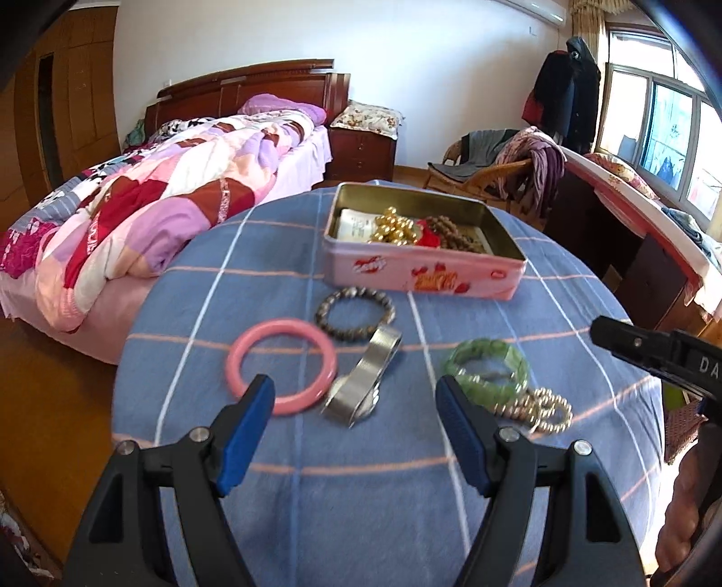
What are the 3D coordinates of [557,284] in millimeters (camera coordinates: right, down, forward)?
(257, -29, 277)

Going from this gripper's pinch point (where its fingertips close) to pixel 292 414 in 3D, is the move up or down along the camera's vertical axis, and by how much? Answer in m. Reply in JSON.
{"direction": "down", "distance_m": 0.032}

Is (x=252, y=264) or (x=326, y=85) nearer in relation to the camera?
(x=252, y=264)

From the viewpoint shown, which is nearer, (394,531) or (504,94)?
(394,531)

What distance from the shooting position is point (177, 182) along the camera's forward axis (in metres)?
0.627

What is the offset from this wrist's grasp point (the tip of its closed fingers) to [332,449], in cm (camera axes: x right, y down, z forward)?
(-1.1, 4.8, 1.6)

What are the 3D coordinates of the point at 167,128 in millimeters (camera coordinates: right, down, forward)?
(-1484, -1430, 1488)

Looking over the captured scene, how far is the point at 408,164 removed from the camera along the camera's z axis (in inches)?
87.46

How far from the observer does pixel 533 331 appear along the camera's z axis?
223 millimetres

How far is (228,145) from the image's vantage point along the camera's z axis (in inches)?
29.12

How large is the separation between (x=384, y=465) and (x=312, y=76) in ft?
7.944

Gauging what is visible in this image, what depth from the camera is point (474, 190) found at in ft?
3.515

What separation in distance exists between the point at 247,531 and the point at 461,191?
1.319 metres

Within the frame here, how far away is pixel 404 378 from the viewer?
0.187 meters

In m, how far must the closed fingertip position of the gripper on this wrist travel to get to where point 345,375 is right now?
0.050

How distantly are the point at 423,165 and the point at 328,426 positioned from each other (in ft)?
8.377

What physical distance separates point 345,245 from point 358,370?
104 mm

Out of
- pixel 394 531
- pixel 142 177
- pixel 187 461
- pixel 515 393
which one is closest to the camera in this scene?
pixel 187 461

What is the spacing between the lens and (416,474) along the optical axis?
0.445ft

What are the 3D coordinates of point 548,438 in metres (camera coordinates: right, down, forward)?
(0.142, 0.095, 0.146)

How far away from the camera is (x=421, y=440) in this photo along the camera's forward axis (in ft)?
0.502

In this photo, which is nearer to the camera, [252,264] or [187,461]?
[187,461]

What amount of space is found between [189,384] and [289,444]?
3.19 inches

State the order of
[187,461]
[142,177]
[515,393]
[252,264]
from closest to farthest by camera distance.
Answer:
1. [187,461]
2. [515,393]
3. [252,264]
4. [142,177]

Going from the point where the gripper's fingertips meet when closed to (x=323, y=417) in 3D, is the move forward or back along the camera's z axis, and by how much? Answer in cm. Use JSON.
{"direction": "forward", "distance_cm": 3.1}

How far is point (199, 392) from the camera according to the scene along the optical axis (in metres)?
0.159

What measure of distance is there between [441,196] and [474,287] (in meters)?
0.148
